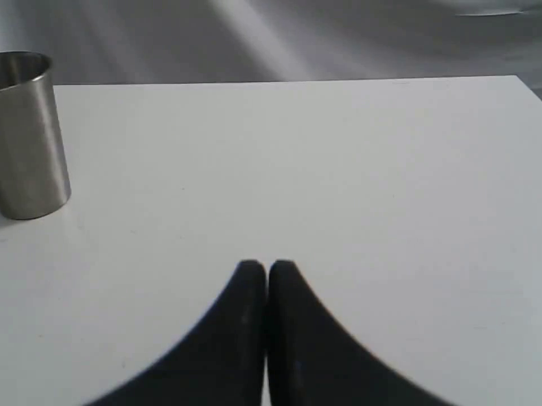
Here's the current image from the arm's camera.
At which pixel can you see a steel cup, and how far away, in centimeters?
(7, 132), 37.7cm
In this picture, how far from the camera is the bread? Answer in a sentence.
This photo doesn't show any bread.
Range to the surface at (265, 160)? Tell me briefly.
Approximately 51.2cm.
